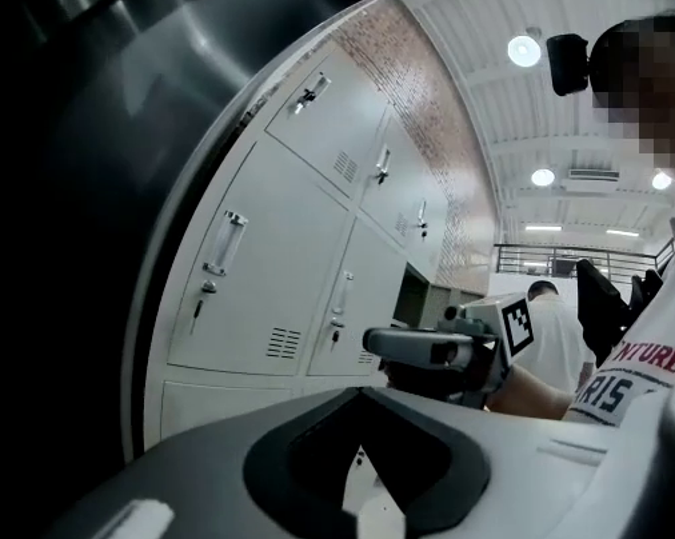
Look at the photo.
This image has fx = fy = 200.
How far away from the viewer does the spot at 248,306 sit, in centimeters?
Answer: Estimated at 35.3 centimeters.
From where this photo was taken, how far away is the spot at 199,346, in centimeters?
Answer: It's 29.2 centimeters away.
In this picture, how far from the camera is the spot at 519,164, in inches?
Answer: 150.7 inches, roughly.
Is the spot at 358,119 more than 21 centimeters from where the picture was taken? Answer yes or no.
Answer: yes
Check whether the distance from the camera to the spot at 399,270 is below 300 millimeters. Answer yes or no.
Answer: no
